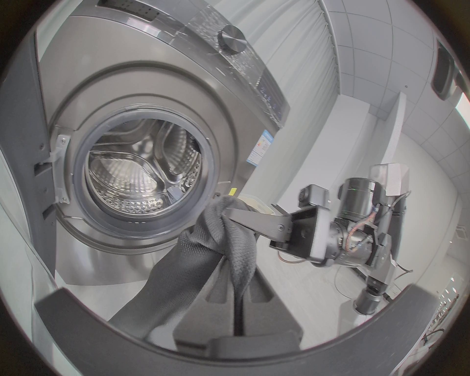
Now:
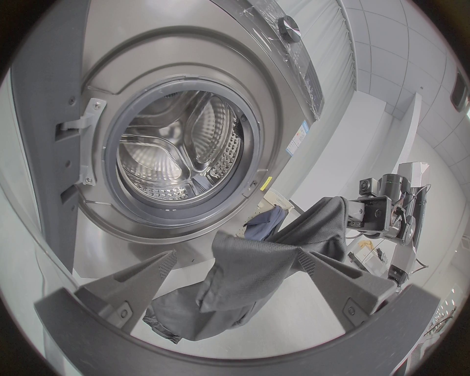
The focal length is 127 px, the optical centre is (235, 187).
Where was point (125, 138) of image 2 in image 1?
[102, 155]
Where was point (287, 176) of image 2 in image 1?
[272, 182]
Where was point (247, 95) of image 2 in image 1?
[192, 114]
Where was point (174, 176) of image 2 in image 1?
[149, 188]
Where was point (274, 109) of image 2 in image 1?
[226, 123]
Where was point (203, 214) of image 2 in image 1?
[169, 226]
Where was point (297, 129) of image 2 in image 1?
[256, 139]
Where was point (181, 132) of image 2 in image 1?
[152, 147]
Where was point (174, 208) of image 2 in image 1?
[143, 221]
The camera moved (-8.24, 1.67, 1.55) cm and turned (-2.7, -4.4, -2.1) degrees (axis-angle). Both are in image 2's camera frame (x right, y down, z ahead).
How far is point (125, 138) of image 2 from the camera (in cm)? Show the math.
In image 1: (102, 155)
Lens distortion: too large to triangulate
Depth: about 33.6 cm
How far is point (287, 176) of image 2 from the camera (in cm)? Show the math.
In image 1: (272, 182)
Lens distortion: small
With the camera's turn undone = (272, 182) rotated by (2.7, 4.4, 2.1) degrees = (283, 177)
Disparity in x = 283 - 287 = -4 px, too small to triangulate
Depth: about 177.1 cm
